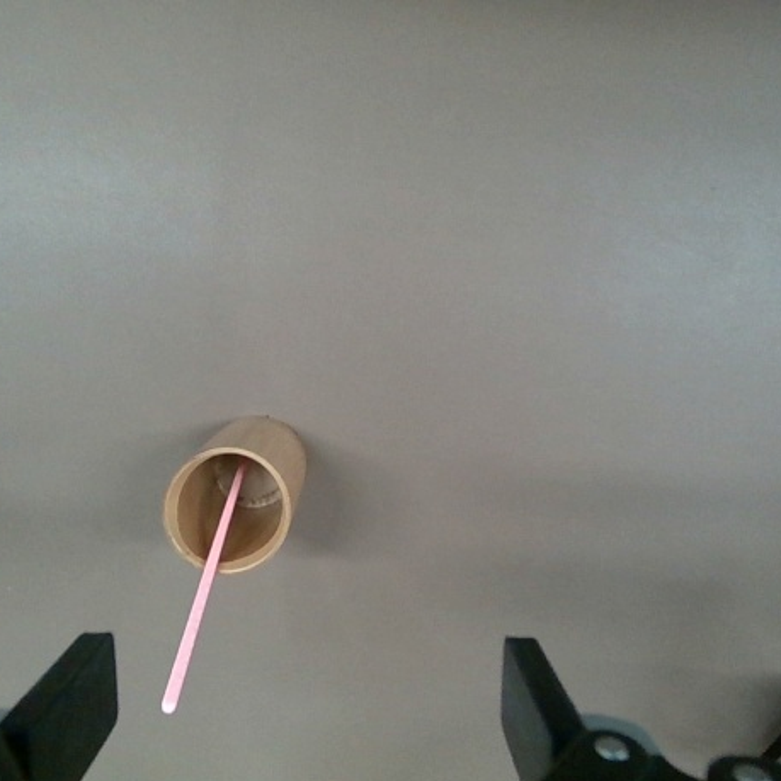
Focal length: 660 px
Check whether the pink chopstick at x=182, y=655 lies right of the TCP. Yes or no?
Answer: no
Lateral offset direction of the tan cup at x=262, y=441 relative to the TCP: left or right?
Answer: left
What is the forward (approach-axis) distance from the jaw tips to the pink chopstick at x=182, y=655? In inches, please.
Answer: 7.5 in
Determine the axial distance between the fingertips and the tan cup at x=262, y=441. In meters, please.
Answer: 0.291 m
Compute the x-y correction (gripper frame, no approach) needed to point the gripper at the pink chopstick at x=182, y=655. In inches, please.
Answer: 3.4 in to the left, 3.9 in down
